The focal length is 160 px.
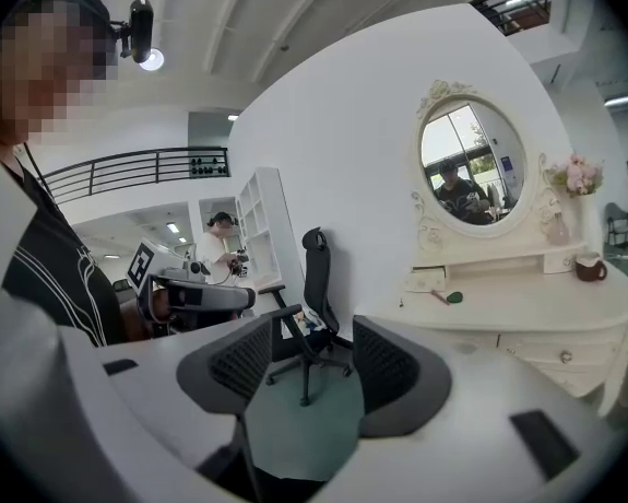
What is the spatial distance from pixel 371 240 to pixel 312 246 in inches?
16.71

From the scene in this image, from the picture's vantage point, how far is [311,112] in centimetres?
114.4

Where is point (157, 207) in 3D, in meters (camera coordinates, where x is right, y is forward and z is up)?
(-3.268, 2.571, 0.875)

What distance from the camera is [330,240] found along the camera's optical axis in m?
1.32

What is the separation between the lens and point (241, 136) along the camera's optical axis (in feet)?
8.17

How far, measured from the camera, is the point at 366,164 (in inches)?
36.24

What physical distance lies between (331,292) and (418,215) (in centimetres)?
95.6

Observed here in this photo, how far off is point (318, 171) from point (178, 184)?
342.4 centimetres

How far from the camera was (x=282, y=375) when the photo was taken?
48.88 inches

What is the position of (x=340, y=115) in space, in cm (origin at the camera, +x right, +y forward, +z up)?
(19.4, 95.2, 96.6)

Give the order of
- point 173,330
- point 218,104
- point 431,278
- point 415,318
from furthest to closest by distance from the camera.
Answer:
point 218,104
point 431,278
point 415,318
point 173,330

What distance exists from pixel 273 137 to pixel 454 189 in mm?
1917

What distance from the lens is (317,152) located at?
47.92 inches

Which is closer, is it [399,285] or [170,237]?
[399,285]

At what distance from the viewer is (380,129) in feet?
2.56

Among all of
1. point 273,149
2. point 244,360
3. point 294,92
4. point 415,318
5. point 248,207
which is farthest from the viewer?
point 248,207

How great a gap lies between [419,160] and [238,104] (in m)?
5.71

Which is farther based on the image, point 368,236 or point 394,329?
point 368,236

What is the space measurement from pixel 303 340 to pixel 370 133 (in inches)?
51.97

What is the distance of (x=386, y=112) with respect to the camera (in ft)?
2.35

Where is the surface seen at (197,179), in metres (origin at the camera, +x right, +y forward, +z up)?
(-2.624, 3.011, 1.575)

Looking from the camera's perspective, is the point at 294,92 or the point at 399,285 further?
the point at 294,92

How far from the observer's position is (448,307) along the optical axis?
431mm
